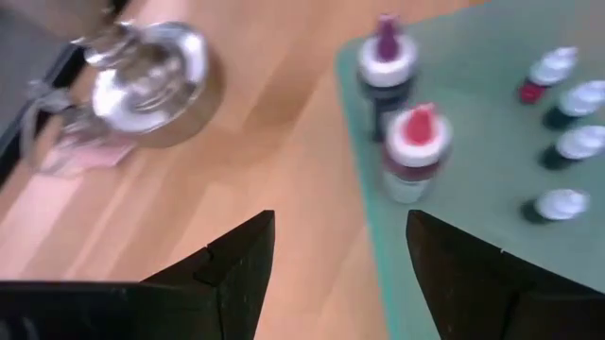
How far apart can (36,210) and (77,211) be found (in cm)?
5.4

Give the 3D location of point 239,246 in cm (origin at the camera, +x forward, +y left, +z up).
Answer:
(8.2, 1.8, -1.9)

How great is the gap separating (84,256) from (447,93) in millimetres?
365

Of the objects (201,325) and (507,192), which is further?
(507,192)

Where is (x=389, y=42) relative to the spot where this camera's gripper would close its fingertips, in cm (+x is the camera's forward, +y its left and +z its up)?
(4.9, -3.4, 8.7)

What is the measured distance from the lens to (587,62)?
23.9 centimetres

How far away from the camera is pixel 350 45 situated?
0.294m

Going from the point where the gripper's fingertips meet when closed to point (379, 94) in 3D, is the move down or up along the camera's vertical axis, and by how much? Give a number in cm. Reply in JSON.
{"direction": "up", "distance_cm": 6.7}

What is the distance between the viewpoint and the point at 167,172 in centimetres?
29.8

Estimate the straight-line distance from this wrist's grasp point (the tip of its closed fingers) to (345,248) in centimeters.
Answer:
13.9

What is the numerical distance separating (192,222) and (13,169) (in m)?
0.244

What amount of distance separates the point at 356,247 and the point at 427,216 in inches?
5.77

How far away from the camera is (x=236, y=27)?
13.14 inches

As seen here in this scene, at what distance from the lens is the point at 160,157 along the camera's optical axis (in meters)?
0.306

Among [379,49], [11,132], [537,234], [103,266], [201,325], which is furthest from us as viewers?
[11,132]

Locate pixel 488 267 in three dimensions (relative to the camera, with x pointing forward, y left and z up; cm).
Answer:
(6.6, -4.0, -2.0)

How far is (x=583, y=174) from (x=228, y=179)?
279 millimetres

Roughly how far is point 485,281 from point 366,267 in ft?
0.570

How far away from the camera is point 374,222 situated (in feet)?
0.791

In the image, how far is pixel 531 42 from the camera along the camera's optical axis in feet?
0.833

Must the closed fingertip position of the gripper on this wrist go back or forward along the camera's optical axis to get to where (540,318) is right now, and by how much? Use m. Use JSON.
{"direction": "back", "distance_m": 0.056}

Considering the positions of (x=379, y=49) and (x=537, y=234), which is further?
(x=537, y=234)

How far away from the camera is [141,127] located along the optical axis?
0.278m

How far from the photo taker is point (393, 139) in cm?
15.8

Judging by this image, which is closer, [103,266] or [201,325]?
[201,325]

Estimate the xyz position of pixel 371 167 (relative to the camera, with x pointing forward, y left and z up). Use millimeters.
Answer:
(255, -55, 5)

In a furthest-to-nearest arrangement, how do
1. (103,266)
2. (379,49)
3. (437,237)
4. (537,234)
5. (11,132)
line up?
(11,132) → (103,266) → (537,234) → (379,49) → (437,237)
